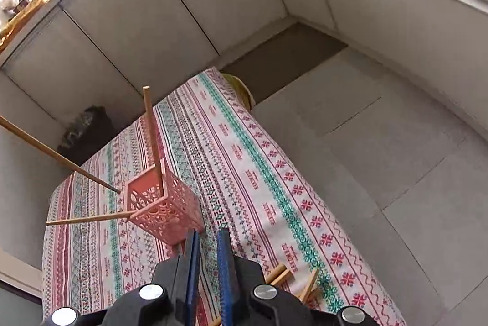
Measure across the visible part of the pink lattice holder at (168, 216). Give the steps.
Physical span ≈ 9.0 cm
Edges: (142, 228), (187, 186)
Apparent span = √((187 − 142)² + (228 − 186)²) = 62 px
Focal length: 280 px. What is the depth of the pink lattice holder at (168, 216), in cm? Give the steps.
Distance from the camera = focal length × physical span ÷ apparent span = 280 × 9.0 ÷ 62 = 40.6 cm
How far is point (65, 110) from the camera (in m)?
1.17
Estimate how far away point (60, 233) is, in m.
0.61
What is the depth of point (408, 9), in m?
0.45
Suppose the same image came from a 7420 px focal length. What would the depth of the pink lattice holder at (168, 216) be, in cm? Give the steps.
Distance from the camera = focal length × physical span ÷ apparent span = 7420 × 9.0 ÷ 62 = 1077.1 cm
